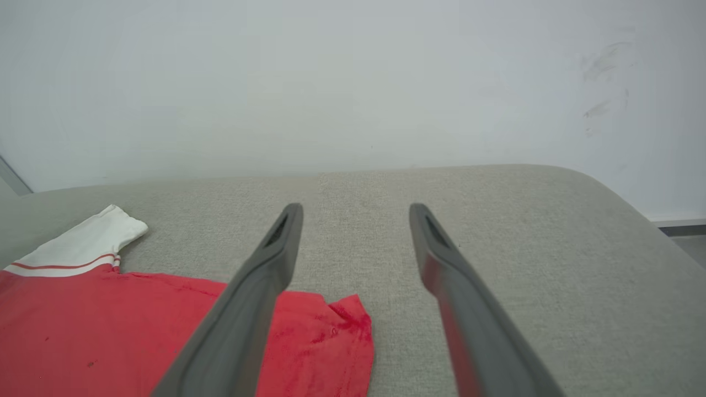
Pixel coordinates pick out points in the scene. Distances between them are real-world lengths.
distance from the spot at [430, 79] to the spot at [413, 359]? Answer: ~46.8 cm
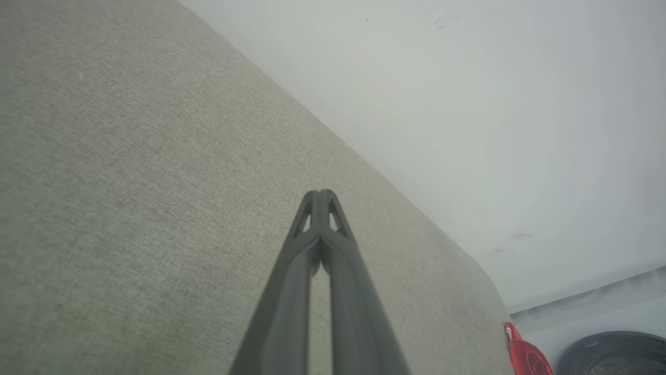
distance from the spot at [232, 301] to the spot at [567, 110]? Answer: ~79.8 cm
